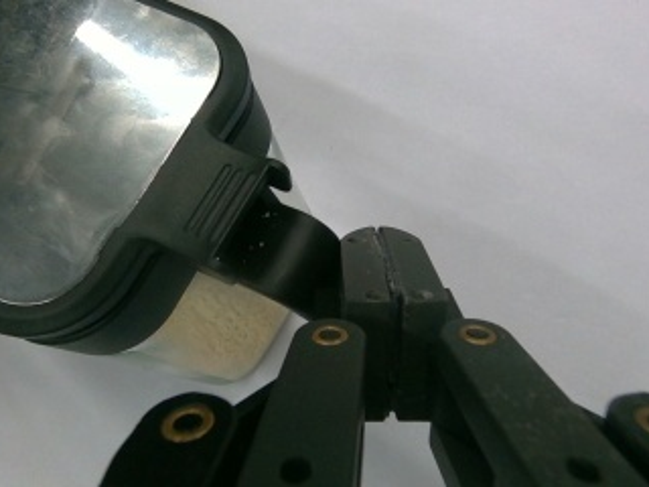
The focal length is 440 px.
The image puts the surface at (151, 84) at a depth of 10 centimeters.
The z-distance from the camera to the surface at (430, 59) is 20 centimeters.
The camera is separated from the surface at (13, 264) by 9 centimeters.
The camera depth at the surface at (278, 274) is 9 centimeters.
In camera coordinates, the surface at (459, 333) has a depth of 7 centimeters.
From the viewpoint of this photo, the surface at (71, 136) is 10 centimeters away.
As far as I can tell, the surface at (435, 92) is 19 centimeters from the camera.
